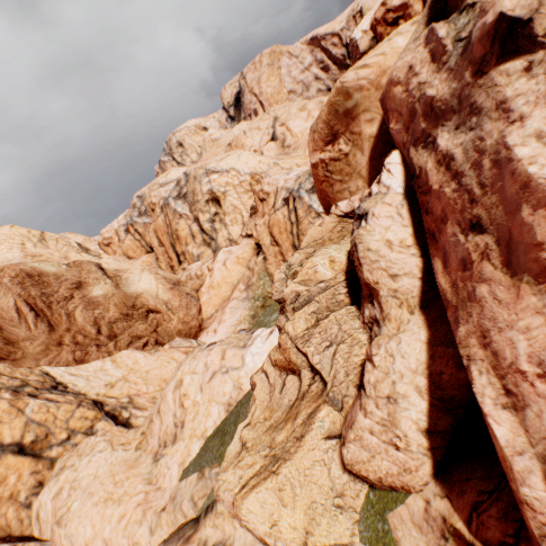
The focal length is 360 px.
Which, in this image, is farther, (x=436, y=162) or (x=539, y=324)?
(x=436, y=162)

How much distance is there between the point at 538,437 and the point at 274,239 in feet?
86.4

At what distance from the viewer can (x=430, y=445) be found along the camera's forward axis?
5.06 m

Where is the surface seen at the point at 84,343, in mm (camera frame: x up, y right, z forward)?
(-4127, -11079, 21643)

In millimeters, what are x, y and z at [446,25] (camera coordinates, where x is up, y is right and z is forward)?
(3684, 2576, 5156)

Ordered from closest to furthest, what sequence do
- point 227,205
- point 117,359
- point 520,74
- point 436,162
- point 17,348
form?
point 520,74, point 436,162, point 17,348, point 117,359, point 227,205

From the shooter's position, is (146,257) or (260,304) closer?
(260,304)

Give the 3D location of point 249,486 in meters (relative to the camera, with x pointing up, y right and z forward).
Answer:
(-4.22, -0.46, 7.33)

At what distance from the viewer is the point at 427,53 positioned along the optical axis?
214 inches

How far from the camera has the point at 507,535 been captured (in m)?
3.89

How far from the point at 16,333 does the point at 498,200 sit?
898 inches

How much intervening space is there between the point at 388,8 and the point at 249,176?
1423 inches

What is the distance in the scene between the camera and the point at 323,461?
6386mm

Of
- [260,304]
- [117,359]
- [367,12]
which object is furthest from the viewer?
[367,12]

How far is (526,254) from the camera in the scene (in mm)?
3269

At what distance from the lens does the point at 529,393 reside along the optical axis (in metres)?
3.21

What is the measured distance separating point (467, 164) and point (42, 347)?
22276 mm

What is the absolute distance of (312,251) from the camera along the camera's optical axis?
8955 mm

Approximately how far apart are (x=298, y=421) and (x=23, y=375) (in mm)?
17217

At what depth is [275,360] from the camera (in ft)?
27.8

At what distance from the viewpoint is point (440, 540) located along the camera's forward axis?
4647 mm

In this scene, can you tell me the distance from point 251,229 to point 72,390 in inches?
801

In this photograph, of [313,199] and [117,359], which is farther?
[313,199]
